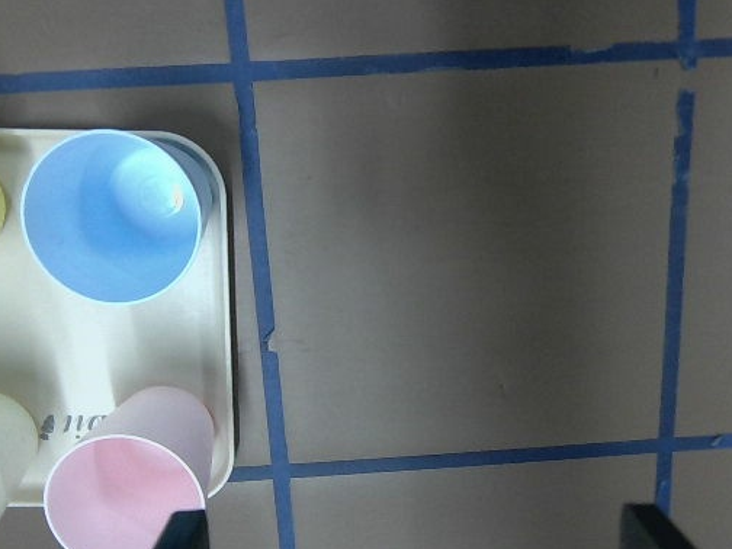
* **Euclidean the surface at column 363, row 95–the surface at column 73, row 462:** 24.1 centimetres.
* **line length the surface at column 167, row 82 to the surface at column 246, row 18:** 5.3 centimetres.
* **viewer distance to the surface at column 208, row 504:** 41.9 centimetres.
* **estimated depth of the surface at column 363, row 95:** 36.1 centimetres.
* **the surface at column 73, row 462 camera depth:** 33.6 centimetres.
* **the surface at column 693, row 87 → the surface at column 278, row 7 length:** 22.7 centimetres.
